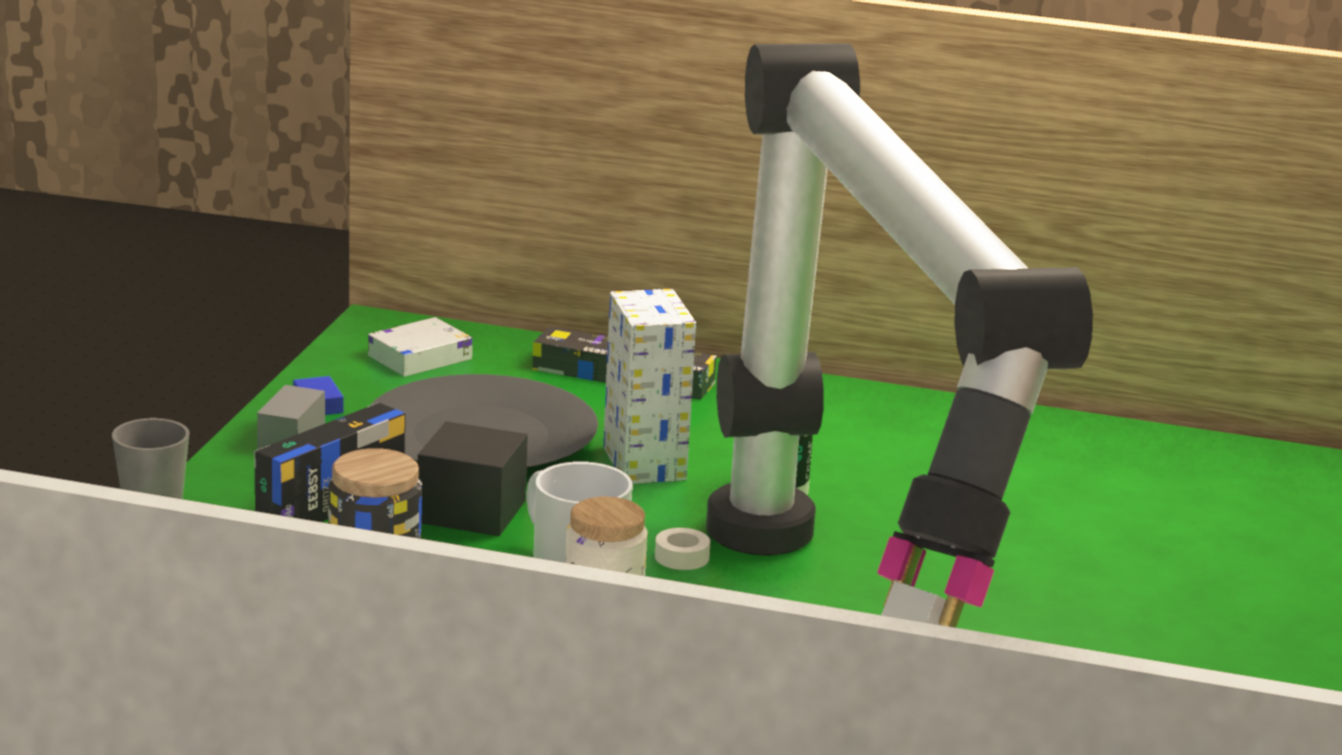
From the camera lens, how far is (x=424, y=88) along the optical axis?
3076mm

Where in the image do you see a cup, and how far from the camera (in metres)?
(151, 456), 2.545 metres

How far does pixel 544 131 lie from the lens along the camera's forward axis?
3058 millimetres

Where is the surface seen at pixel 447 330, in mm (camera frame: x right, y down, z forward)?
(-256, -54, 3049)

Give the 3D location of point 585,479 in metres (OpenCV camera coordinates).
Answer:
(-0.083, 0.099, 2.582)

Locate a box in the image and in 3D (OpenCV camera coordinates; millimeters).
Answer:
(420, 346), at (-282, -35, 3000)

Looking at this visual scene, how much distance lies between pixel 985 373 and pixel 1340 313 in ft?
3.03

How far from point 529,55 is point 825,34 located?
345mm

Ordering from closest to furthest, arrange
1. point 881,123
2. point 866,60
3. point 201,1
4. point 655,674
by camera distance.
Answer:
point 655,674 → point 881,123 → point 866,60 → point 201,1

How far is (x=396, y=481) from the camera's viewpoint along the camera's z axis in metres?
2.50

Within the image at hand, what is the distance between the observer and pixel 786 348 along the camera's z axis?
2552mm

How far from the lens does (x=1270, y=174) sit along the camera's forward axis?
286.3 cm

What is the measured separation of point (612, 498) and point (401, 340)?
627 mm

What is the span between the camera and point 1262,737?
1.96 m

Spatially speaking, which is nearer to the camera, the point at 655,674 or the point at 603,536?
the point at 655,674

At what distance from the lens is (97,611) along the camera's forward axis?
7.158ft

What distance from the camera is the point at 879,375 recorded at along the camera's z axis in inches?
120.65

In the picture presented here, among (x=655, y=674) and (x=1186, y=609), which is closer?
(x=655, y=674)

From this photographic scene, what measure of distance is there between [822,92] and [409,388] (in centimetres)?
72.7
